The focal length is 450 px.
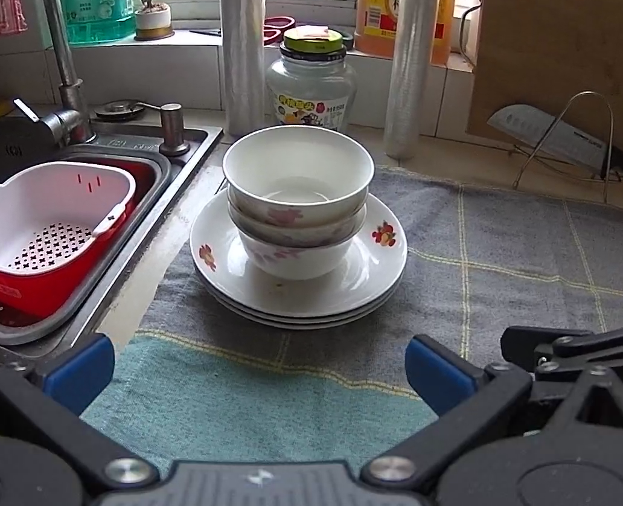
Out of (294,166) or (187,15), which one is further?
(187,15)

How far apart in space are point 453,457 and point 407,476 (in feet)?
0.04

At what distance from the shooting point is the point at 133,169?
0.55m

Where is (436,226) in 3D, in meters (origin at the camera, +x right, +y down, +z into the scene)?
(0.136, -0.028, 0.476)

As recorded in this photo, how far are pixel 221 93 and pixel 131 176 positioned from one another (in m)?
0.23

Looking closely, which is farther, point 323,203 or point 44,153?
point 44,153

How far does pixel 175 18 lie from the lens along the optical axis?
0.69 m

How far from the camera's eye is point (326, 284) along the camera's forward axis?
1.225 feet

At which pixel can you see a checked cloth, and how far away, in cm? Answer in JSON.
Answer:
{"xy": [507, 249], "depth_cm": 45.3}

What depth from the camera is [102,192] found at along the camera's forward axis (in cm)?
51.9

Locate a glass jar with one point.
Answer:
[312,86]

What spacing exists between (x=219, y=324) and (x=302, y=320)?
0.07 meters

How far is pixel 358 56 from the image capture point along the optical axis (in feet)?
1.91

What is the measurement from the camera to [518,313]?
0.39 meters

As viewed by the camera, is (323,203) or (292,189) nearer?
(323,203)

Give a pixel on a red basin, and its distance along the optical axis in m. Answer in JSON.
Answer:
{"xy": [42, 243], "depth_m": 0.509}

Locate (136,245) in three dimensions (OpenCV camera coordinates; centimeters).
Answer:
(-16.9, -0.6, 41.3)

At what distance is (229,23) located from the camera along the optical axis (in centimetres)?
50.6

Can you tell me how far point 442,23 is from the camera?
1.775 ft

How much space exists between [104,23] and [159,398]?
63.1 centimetres
